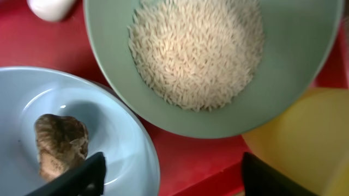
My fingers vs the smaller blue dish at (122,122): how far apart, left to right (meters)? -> left: 0.038 m
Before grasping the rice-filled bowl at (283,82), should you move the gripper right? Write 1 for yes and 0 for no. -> 1
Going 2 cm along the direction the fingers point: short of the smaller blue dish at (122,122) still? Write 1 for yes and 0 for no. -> 1
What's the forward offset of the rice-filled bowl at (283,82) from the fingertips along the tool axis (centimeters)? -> 2.7 cm
